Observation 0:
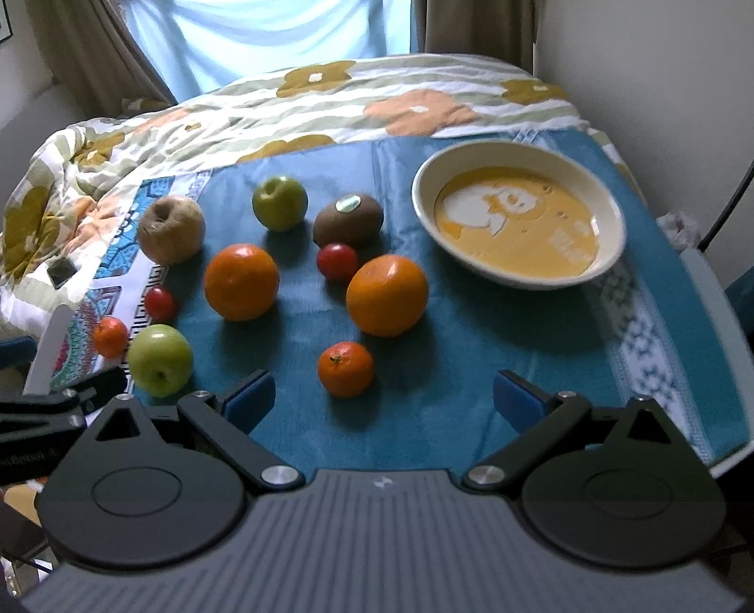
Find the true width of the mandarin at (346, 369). About 3.8cm across.
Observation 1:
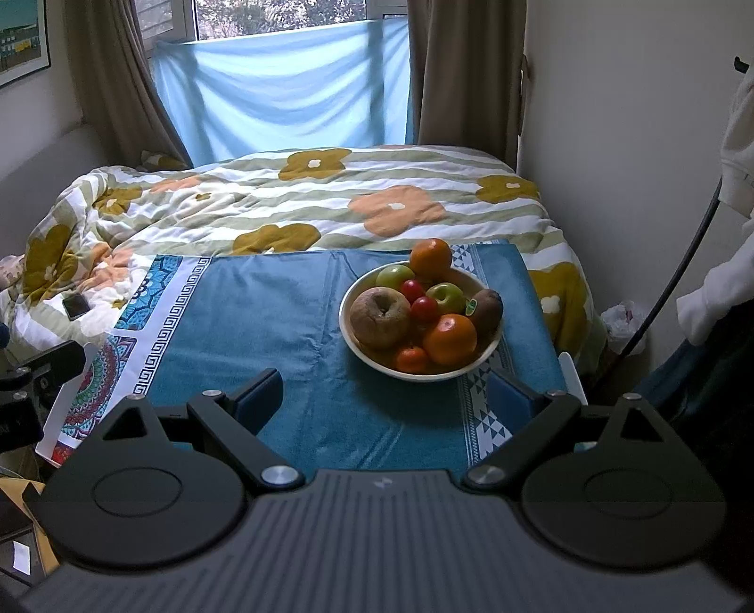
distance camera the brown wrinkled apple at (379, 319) Roughly 38.2cm from the viewpoint.
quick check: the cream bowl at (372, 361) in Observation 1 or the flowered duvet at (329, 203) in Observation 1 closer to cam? The nearer one is the cream bowl.
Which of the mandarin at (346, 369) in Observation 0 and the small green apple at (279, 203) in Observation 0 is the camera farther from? The small green apple is deeper.
